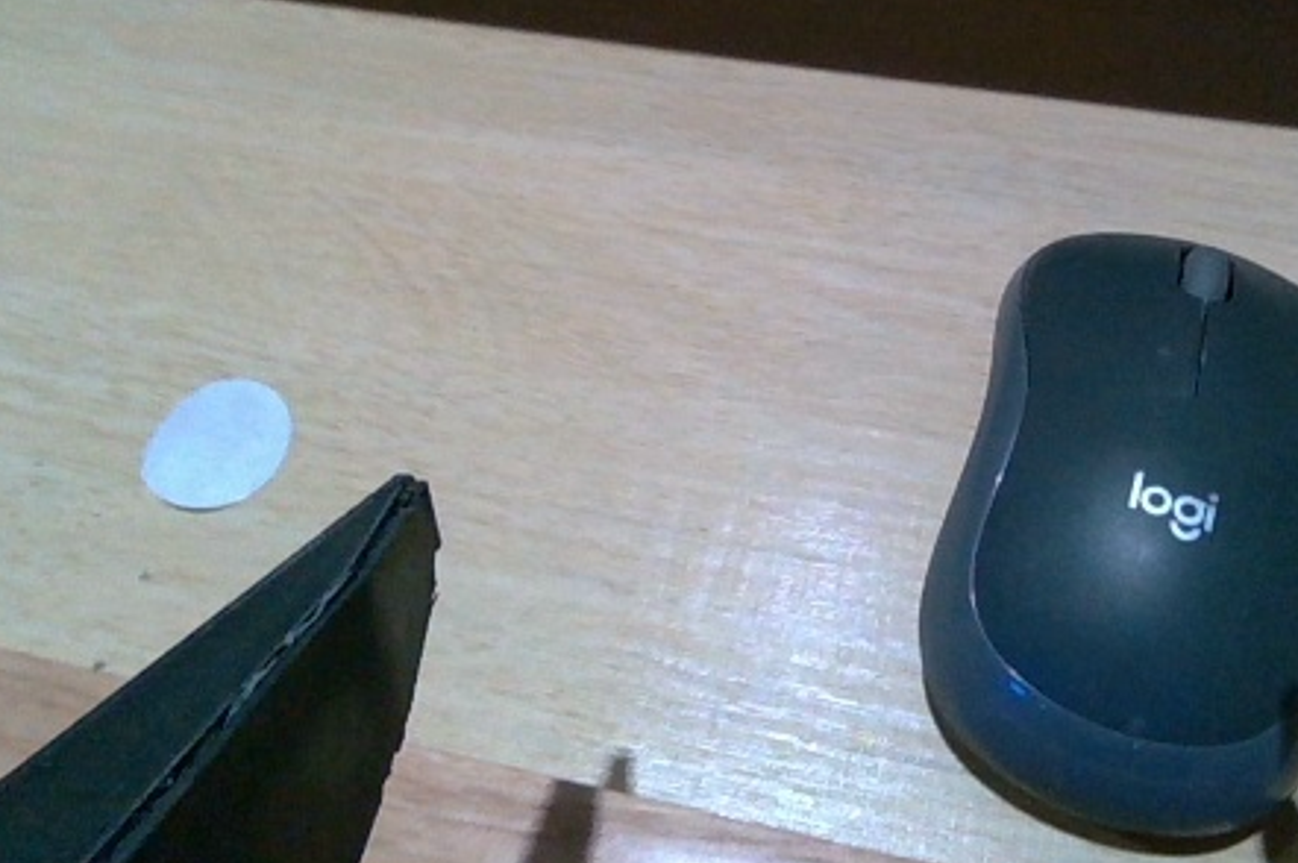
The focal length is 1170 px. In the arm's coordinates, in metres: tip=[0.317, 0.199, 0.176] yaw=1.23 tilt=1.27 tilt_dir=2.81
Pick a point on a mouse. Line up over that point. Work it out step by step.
Mouse: at (1140, 582)
Going straight down, the gripper lands at: (874, 812)
Error right in the picture ≈ 0.033 m
Error up in the picture ≈ 0.018 m
Picture right, in the arm's axes = (cos(yaw), sin(yaw)) = (cos(1.23), sin(1.23)) = (0.334, 0.942)
Picture up, in the arm's axes = (-sin(yaw), cos(yaw)) = (-0.942, 0.334)
Move = error right × picture right + error up × picture up = 0.033 × (0.334, 0.942) + 0.018 × (-0.942, 0.334) = (-0.006, 0.037) m
New position = tip + move = (0.317, 0.199) + (-0.006, 0.037) = (0.311, 0.236) m
Length of the move = √((-0.006)² + 0.037²) = 0.037 m
Lined up before moving (within 0.02 m)? 0.037 ≥ 0.02, so no
